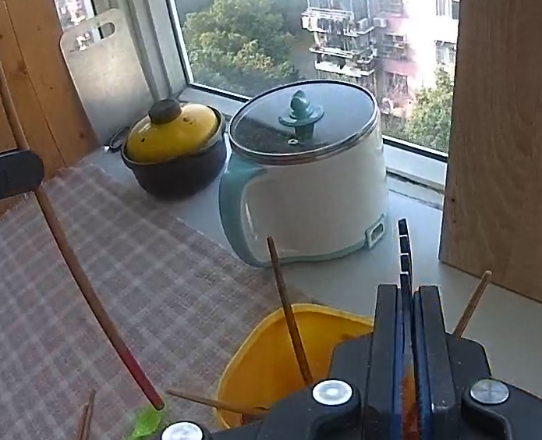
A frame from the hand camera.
I'd like to know how much farther the surface at (394, 238) is than the surface at (13, 157) from where the camera is.
=> Something like 35.8 cm.
I'd like to know how much farther the surface at (166, 92) is than the surface at (357, 407) from where the camera is.
=> Something like 88.3 cm.
I'd like to know how much farther the surface at (23, 365) is than the surface at (506, 121) from where the camera is.
=> Something like 15.4 cm.
What's the z-distance of the surface at (285, 182) from the camera?
=> I'd estimate 48.1 cm.
